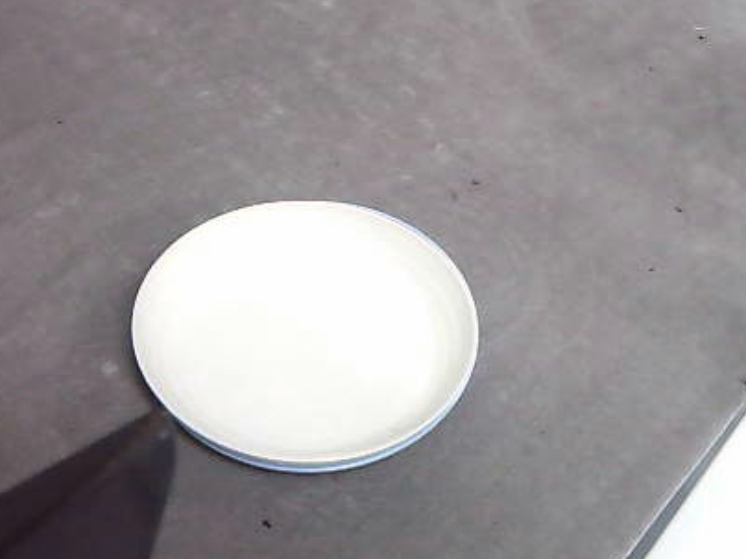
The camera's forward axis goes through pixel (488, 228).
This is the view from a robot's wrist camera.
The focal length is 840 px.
Position of the thin blue crescent w.r.t. the fingertips, camera axes x right, y down, z forward, in cm.

-3.1, 8.6, 38.2

